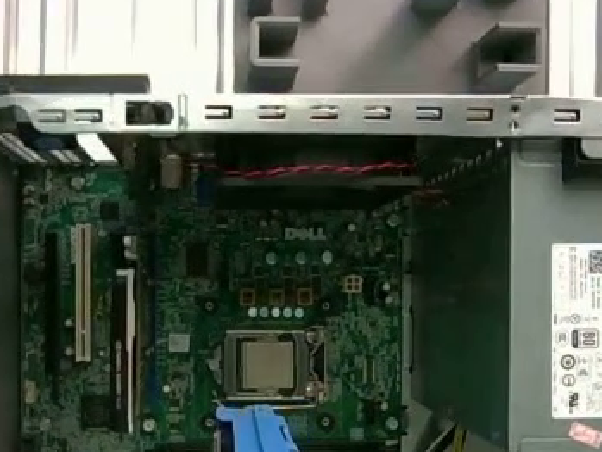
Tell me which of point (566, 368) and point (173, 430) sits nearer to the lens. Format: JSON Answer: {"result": "point (566, 368)"}
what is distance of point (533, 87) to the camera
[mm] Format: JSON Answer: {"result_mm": 488}
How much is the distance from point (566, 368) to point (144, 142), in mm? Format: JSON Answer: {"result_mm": 251}
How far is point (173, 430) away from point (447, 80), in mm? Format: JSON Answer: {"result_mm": 291}
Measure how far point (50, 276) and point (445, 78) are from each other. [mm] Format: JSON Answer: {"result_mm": 288}
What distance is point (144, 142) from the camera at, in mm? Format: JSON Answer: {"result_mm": 395}
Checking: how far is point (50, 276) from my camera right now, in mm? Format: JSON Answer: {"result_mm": 412}
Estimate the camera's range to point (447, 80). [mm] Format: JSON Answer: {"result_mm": 476}
